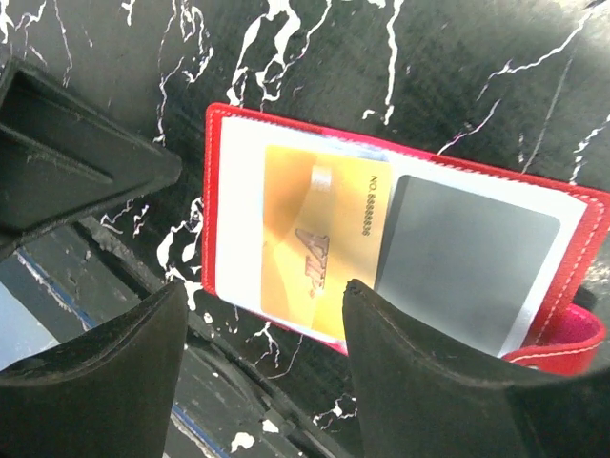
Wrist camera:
1. Where along the depth axis is the spot at <122, 263>, counting from the camera, in mm?
~273 mm
2. Which of the spot at <187, 283> and the spot at <282, 206> is at the greater distance from the camera?
the spot at <187, 283>
3. Which of the spot at <205, 135> and the spot at <607, 323> is the camera farther from?
the spot at <205, 135>
4. For this image, is the spot at <432, 402> less than 100 mm away from the camera?
yep
5. Depth estimate for the spot at <271, 187>, please. Answer in mm.
~180 mm
